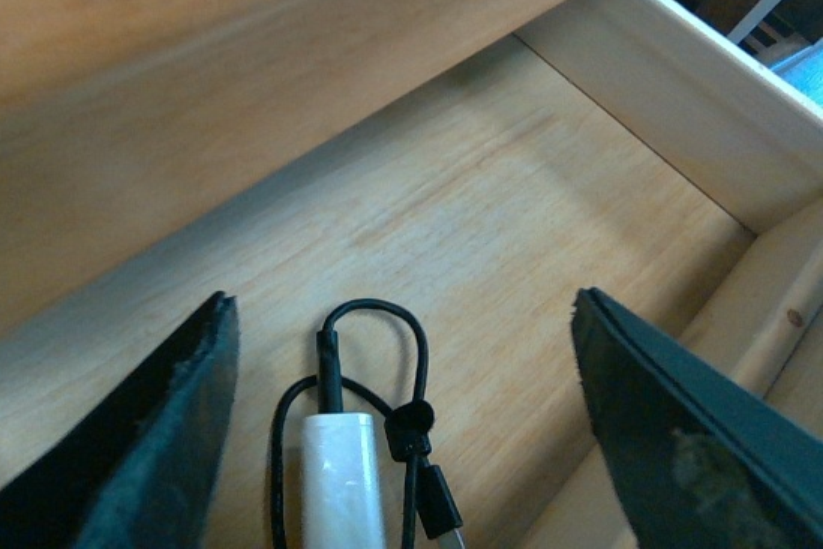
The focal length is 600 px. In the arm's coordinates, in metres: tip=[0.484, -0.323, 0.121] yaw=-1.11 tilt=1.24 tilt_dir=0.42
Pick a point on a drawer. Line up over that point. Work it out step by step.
Drawer: at (610, 150)
Going straight down, the gripper lands at: (320, 502)
Error right in the picture ≈ 0.152 m
Error up in the picture ≈ 0.179 m
Picture right, in the arm's axes = (cos(yaw), sin(yaw)) = (cos(-1.11), sin(-1.11)) = (0.445, -0.896)
Picture up, in the arm's axes = (-sin(yaw), cos(yaw)) = (0.896, 0.445)
Move = error right × picture right + error up × picture up = 0.152 × (0.445, -0.896) + 0.179 × (0.896, 0.445) = (0.228, -0.057) m
New position = tip + move = (0.484, -0.323) + (0.228, -0.057) = (0.712, -0.380) m
Distance to move = √(0.228² + (-0.057)²) = 0.235 m
Already lined up (within 0.02 m)? 0.235 ≥ 0.02, so no
